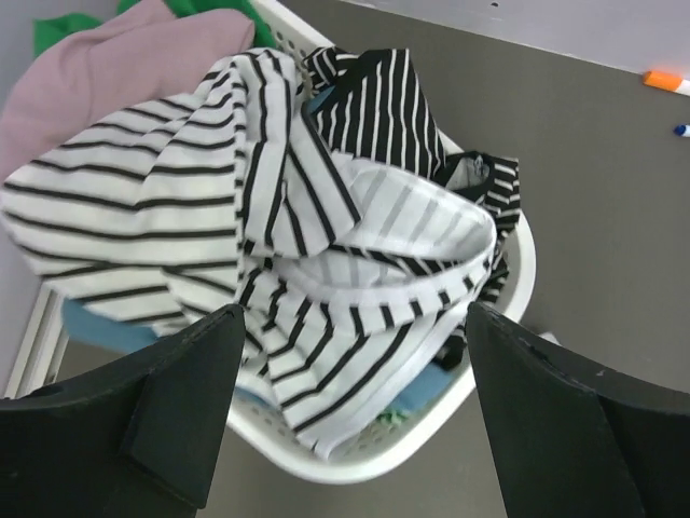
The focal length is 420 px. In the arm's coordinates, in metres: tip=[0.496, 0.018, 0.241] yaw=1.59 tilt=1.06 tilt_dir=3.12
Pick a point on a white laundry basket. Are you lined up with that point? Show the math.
White laundry basket: pixel (382, 447)
Going straight down, the gripper lands at: (344, 323)
Offset right in the image ~ 0.025 m
Offset up in the image ~ -0.080 m
Image right, in the arm's axes = (cos(yaw), sin(yaw)) = (cos(1.59), sin(1.59)) = (-0.019, 1.000)
Image up, in the arm's axes = (-sin(yaw), cos(yaw)) = (-1.000, -0.019)
Move = offset right * image right + offset up * image up = 0.025 * (-0.019, 1.000) + (-0.080) * (-1.000, -0.019) = (0.080, 0.027) m
Goal = tip + move = (0.496, 0.018) + (0.080, 0.027) = (0.576, 0.045) m
Length of the move = sqrt(0.080**2 + 0.027**2) = 0.084 m
Lined up (within 0.02 m)? 0.084 >= 0.02, so no
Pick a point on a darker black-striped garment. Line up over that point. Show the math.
Darker black-striped garment: pixel (374, 116)
Going straight down, the gripper lands at: (344, 323)
Offset right in the image ~ 0.017 m
Offset up in the image ~ 0.126 m
Image right, in the arm's axes = (cos(yaw), sin(yaw)) = (cos(1.59), sin(1.59)) = (-0.019, 1.000)
Image up, in the arm's axes = (-sin(yaw), cos(yaw)) = (-1.000, -0.019)
Move = offset right * image right + offset up * image up = 0.017 * (-0.019, 1.000) + 0.126 * (-1.000, -0.019) = (-0.126, 0.015) m
Goal = tip + move = (0.496, 0.018) + (-0.126, 0.015) = (0.370, 0.033) m
Length of the move = sqrt((-0.126)**2 + 0.015**2) = 0.127 m
Already lined up (within 0.02 m)? 0.127 >= 0.02, so no
